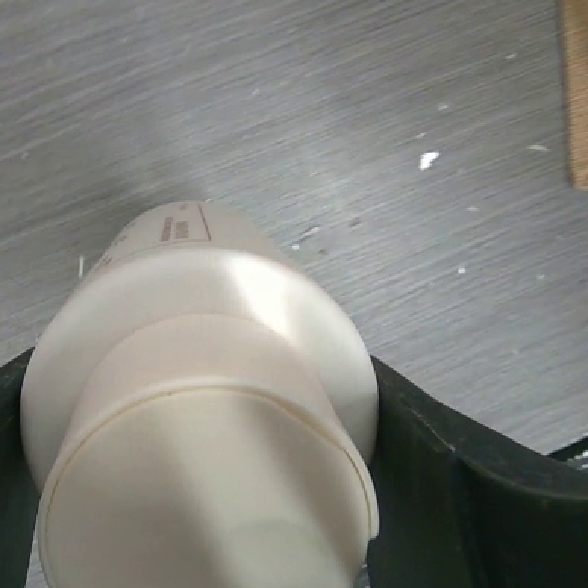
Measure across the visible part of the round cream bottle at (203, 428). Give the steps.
Actual size ≈ 7.0 cm
Edges: (21, 428), (376, 428)
Size in pixels = 376 − 21 = 355 px
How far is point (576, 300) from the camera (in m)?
0.335
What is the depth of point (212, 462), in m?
0.086
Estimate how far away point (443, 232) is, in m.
0.314
